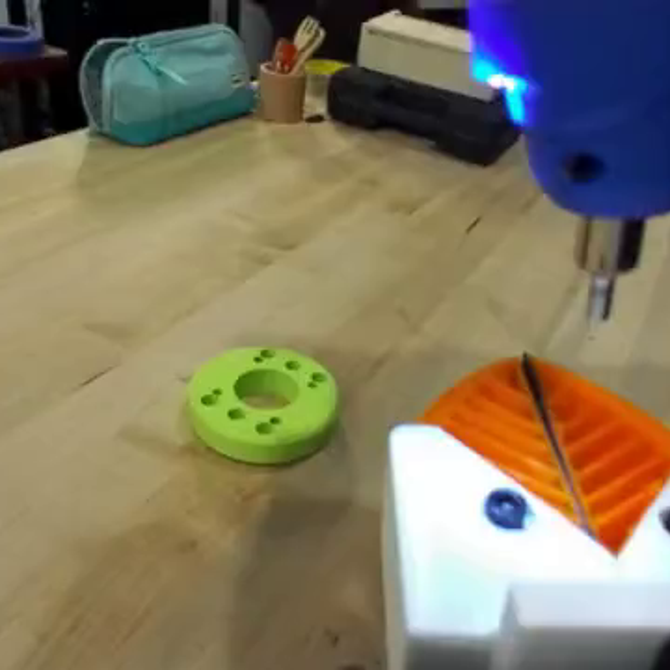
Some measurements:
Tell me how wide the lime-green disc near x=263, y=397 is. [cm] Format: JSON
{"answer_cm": 8.5}
